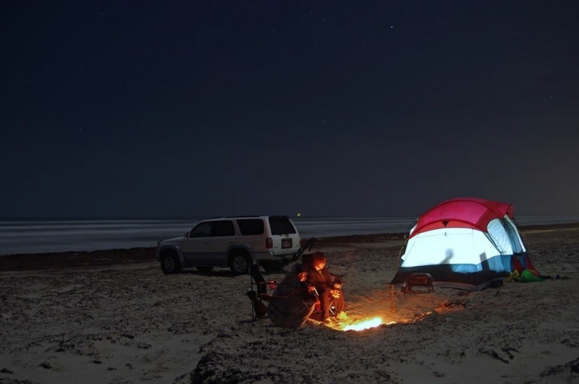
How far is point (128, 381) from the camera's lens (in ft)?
22.9

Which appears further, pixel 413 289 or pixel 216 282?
pixel 216 282

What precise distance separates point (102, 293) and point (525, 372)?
1079 cm

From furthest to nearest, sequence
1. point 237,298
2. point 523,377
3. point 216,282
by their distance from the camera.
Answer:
1. point 216,282
2. point 237,298
3. point 523,377

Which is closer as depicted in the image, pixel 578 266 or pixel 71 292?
pixel 71 292

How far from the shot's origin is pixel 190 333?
930 cm

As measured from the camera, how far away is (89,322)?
10.4 m

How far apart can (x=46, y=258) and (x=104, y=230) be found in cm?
4780

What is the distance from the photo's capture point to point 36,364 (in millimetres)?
7633

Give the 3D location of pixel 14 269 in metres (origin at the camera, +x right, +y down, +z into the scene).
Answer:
(-10.86, 3.07, 20.70)

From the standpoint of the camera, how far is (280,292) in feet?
39.4

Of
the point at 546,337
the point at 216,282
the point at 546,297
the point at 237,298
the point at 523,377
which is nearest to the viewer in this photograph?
the point at 523,377

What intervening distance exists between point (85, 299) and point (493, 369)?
9910mm

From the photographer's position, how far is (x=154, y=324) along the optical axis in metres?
9.98

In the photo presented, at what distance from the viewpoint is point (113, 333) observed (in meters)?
9.12

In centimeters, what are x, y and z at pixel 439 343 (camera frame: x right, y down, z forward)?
(221, 222, 773)

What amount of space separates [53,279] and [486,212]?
1319 centimetres

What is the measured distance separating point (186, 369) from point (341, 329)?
10.5ft

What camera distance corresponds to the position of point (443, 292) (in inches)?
504

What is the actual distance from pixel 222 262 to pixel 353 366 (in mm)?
11476

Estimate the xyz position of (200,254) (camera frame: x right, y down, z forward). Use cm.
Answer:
(-308, 217, 1822)

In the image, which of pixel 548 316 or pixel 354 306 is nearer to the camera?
pixel 548 316

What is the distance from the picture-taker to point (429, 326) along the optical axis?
880cm
